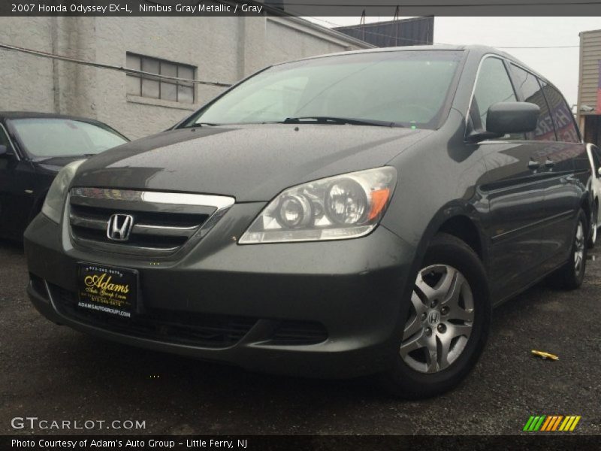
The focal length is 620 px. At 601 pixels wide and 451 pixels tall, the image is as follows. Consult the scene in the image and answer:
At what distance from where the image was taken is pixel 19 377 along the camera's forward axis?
267cm

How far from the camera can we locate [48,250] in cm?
257

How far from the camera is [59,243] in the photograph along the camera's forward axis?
254cm

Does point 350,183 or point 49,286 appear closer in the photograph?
point 350,183

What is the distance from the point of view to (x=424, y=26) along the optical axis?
25.8 meters

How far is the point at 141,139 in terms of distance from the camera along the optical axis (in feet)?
10.2

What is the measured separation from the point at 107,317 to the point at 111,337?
8cm

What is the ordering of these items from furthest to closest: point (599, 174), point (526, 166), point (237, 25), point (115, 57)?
point (237, 25), point (115, 57), point (599, 174), point (526, 166)

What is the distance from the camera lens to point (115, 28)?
37.5ft

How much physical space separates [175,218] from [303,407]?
0.88 meters

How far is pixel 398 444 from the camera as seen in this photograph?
6.93 ft

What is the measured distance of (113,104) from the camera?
1155 centimetres

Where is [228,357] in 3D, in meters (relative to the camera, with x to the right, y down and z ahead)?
(-0.26, 0.46, 2.17)

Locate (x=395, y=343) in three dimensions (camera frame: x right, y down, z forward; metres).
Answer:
(0.34, 0.43, 2.23)

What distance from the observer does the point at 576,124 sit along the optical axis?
16.9ft

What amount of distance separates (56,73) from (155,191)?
9491mm

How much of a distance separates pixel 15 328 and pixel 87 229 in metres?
1.26

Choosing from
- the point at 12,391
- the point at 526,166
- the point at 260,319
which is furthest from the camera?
the point at 526,166

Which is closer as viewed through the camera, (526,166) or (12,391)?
(12,391)

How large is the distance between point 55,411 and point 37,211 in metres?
3.44

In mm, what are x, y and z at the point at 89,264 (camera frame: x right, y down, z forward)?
(-801, 150, 2344)

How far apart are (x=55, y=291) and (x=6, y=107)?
339 inches
